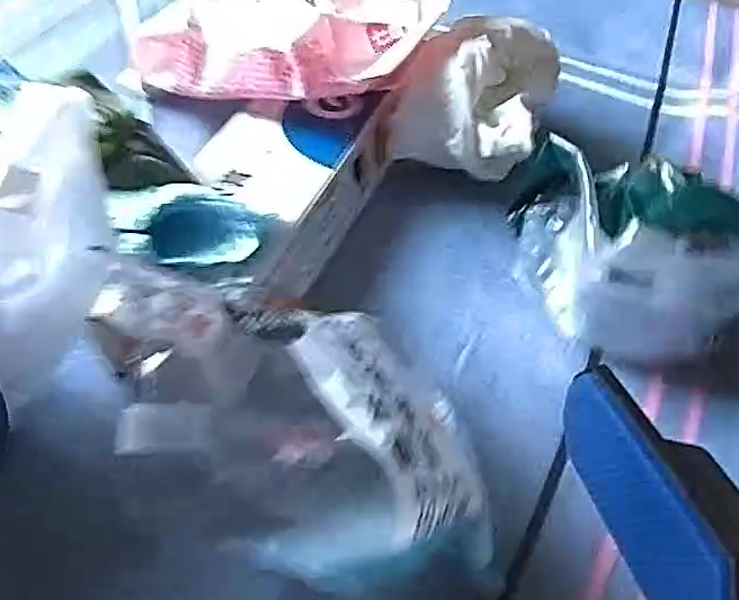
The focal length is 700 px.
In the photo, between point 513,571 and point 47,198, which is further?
point 513,571

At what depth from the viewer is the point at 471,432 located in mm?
180

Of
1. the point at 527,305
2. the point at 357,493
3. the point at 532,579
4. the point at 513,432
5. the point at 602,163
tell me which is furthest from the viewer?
the point at 602,163

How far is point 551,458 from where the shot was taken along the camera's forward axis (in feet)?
0.578

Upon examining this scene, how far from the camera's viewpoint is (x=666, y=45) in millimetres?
306

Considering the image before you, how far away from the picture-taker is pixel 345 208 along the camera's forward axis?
0.215m

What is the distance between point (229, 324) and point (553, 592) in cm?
10.0

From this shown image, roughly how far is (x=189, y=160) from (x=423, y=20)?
0.320 ft

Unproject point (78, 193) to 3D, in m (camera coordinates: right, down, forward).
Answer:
(-0.062, -0.022, 0.138)

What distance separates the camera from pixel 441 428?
13.9 cm

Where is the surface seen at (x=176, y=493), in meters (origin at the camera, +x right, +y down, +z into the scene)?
(-0.046, 0.049, 0.163)

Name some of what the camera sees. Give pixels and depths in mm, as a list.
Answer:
- teal-and-white bag [650, 265]: 160 mm
- white box [301, 175]: 203 mm
- printed wrapper [391, 445]: 123 mm
- crumpled white wad [481, 96]: 209 mm

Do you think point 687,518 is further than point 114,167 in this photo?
No

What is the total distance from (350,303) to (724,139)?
17.7 cm

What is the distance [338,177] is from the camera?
0.680 ft

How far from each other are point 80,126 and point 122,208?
34 millimetres

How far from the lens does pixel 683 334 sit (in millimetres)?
174

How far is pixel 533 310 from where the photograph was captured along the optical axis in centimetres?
20.7
